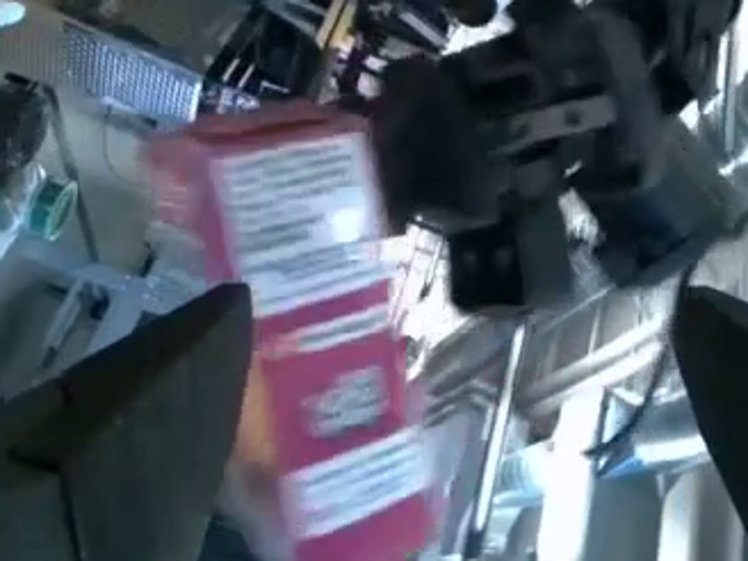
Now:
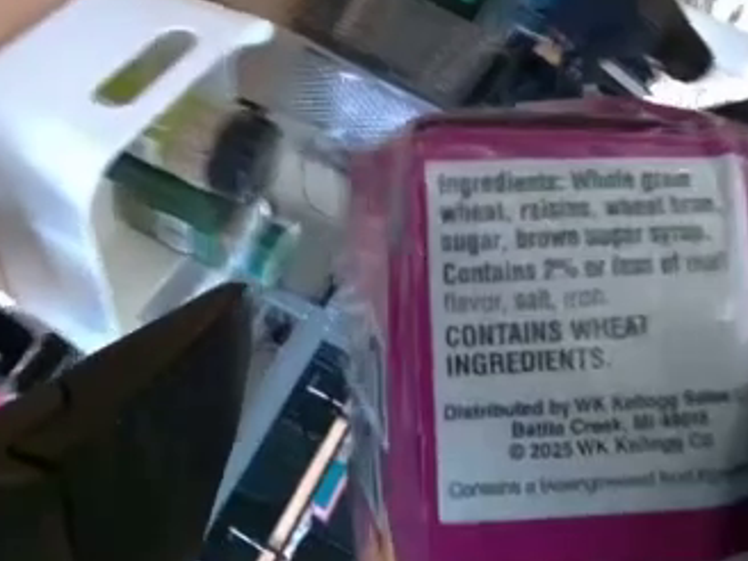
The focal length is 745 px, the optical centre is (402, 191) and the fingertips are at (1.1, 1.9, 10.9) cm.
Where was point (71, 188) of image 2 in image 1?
out of view
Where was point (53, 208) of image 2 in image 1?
out of view
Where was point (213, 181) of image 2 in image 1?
out of view
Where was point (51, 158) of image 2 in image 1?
out of view
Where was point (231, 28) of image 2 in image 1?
out of view
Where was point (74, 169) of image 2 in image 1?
out of view
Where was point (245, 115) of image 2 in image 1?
[8, 88]
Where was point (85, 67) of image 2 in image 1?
out of view
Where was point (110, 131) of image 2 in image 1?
out of view
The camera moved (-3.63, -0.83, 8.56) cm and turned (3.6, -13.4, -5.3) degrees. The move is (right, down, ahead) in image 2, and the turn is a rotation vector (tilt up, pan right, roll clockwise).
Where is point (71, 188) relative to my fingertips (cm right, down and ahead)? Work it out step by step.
Same point in image 1: out of view, so can't triangulate
Estimated depth ≈ 28.8 cm
Right of the camera = (x − centre x) × depth / focal length = (71 − 402) × 28.8 / 745 = -12.8 cm
Down from the camera = (y − centre y) × depth / focal length = (188 − 191) × 28.8 / 745 = -0.1 cm
From the fingertips = (right, down, depth) − fingertips = (-12.8, -0.1, 28.8) − (1.1, 1.9, 10.9) = (-13.9, -2.0, 17.9) cm
Between the fingers? no
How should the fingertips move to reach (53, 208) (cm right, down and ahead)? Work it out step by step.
Same point in image 1: out of view, so can't triangulate
Estimated depth ≈ 30.2 cm
Right of the camera = (x − centre x) × depth / focal length = (53 − 402) × 30.2 / 745 = -14.1 cm
Down from the camera = (y − centre y) × depth / focal length = (208 − 191) × 30.2 / 745 = 0.7 cm
From the fingertips = (right, down, depth) − fingertips = (-14.1, 0.7, 30.2) − (1.1, 1.9, 10.9) = (-15.2, -1.2, 19.3) cm
Between the fingers? no
